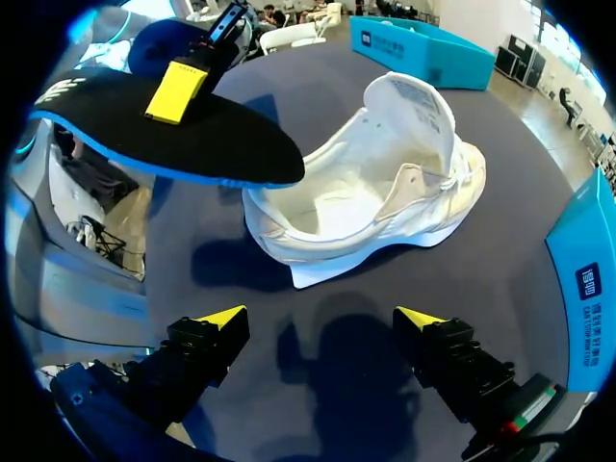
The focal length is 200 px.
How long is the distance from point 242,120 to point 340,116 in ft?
0.872

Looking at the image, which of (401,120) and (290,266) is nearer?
(401,120)

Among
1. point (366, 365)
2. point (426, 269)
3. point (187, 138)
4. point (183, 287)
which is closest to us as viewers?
point (187, 138)

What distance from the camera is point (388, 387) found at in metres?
0.158

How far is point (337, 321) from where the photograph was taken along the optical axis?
0.192 metres

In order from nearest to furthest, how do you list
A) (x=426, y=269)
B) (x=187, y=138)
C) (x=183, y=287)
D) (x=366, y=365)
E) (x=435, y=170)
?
(x=187, y=138)
(x=435, y=170)
(x=366, y=365)
(x=426, y=269)
(x=183, y=287)

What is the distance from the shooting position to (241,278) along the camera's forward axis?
0.728 ft

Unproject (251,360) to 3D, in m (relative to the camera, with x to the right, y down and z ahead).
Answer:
(-0.077, 0.137, 0.185)

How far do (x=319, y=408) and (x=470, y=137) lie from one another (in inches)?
18.63

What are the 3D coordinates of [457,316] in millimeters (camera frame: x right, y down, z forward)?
(150, 88, 174)

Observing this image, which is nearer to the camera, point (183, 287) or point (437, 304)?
point (437, 304)

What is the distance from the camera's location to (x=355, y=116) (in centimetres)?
14.0

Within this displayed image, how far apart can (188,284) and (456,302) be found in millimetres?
335

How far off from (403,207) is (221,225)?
22.9 centimetres

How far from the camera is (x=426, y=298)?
188mm

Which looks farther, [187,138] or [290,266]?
[290,266]

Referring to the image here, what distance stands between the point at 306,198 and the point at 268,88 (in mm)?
424

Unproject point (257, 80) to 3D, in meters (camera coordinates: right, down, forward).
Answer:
(-0.186, -0.456, 0.438)

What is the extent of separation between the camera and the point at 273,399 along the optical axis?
6.46 inches

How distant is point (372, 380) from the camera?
164mm

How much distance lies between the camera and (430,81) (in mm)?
312

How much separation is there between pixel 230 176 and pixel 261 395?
0.730ft

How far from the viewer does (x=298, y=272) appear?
202 mm
